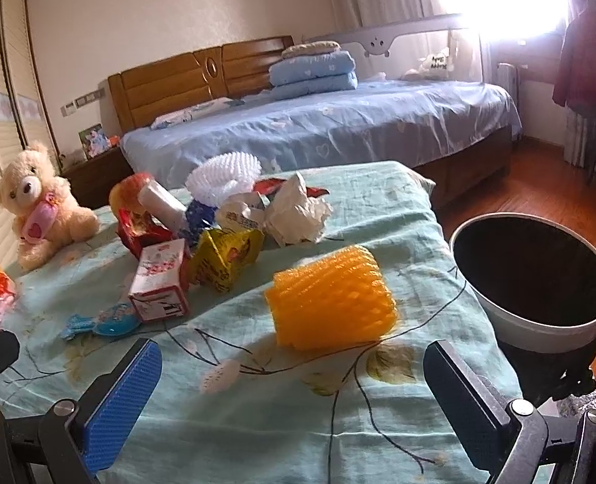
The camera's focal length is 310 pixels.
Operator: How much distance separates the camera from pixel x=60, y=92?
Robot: That's 174.6 cm.
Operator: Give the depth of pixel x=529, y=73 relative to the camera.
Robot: Pixel x=529, y=73 sits about 167.9 cm away.
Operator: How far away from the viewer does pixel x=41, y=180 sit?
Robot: Looks like 40.1 cm.
